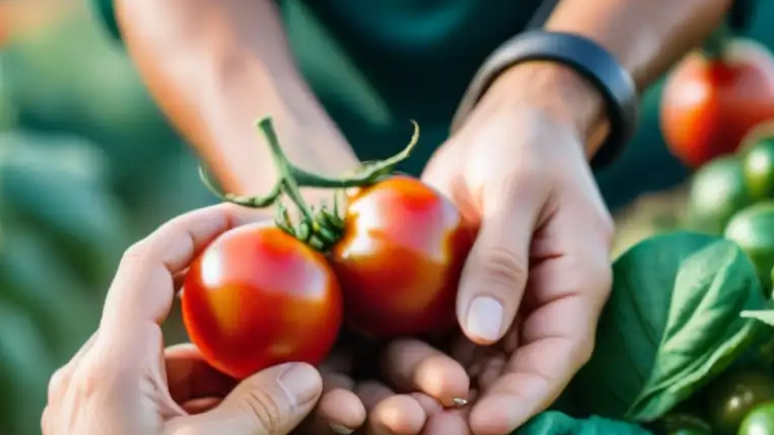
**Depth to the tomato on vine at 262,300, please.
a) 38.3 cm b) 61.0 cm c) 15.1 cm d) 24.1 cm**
b) 61.0 cm

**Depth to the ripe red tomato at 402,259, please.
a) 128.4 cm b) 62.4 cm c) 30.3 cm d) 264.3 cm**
b) 62.4 cm

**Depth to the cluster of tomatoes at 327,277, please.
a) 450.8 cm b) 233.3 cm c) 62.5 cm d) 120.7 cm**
c) 62.5 cm

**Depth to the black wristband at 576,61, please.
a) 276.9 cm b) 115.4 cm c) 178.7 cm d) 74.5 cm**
d) 74.5 cm

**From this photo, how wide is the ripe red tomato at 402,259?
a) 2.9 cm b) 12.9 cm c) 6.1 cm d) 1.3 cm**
c) 6.1 cm

